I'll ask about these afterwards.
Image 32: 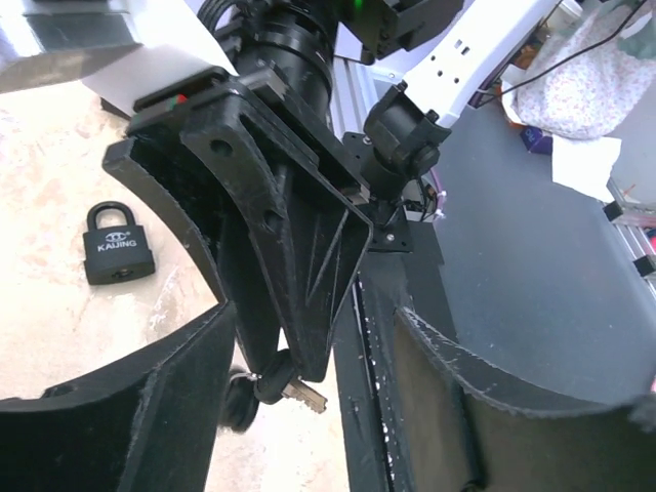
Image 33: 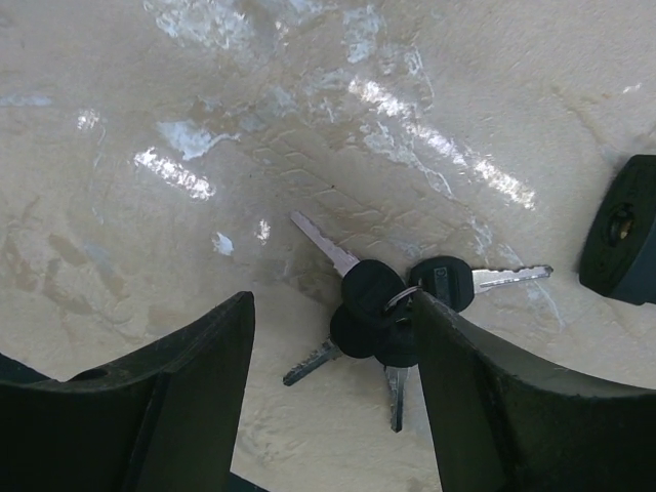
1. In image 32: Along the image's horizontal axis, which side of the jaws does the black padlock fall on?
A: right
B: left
B
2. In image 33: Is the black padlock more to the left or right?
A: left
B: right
B
